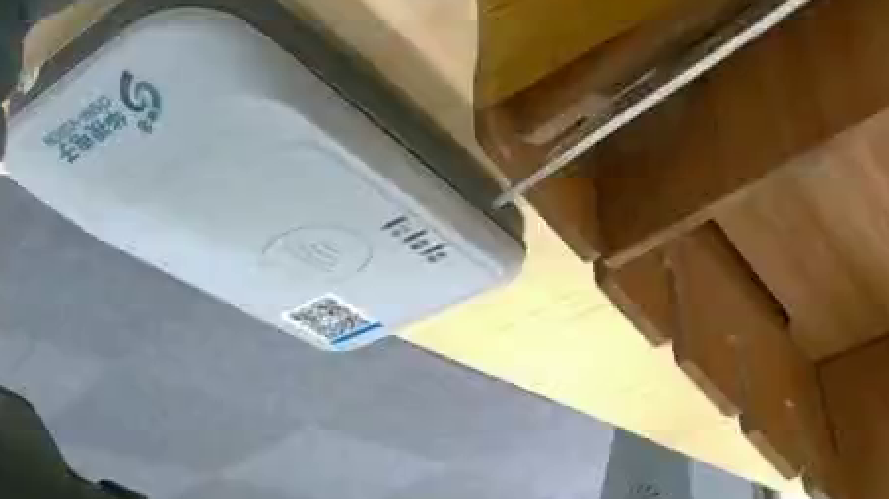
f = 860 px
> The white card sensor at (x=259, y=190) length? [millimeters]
124 mm.
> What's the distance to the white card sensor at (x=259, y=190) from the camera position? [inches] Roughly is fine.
9 in.
